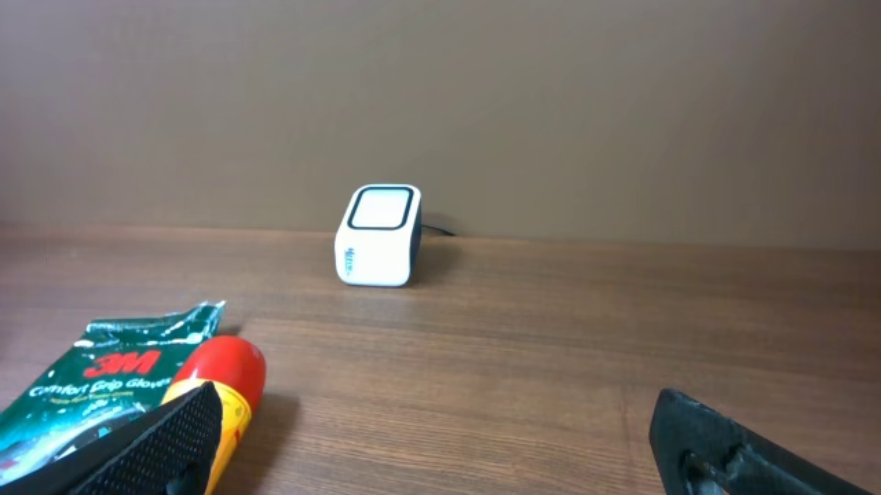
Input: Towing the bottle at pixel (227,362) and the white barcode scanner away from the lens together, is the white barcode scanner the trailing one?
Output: no
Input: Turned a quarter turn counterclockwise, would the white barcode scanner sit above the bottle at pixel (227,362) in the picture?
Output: yes
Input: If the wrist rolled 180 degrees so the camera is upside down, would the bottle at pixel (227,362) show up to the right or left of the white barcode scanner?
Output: right
